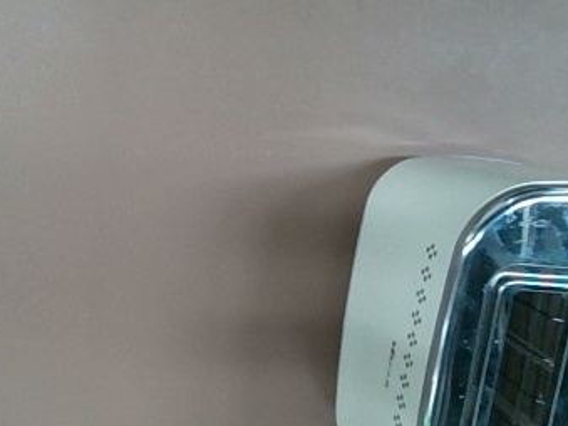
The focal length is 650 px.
1. camera to the point at (550,210) distance pls
Report lengths in centimeters.
35.2
2. Which of the two, the point at (505,237) or the point at (496,163), is further from the camera?
point at (496,163)
3. Out of the point at (9,126) and the point at (531,388), which one is the farther away?
point at (9,126)
4. If you stretched a string from the point at (550,210) straight to the point at (496,163), how long would it be? Report lengths in centimeters.
14.0
5. Along the viewing direction, how far away is the point at (416,180)? Report lengths in centimeters.
45.1
6. How much distance lies between the point at (9,126) and the point at (531,388), point to point? Report lengths in centimeters.
38.7
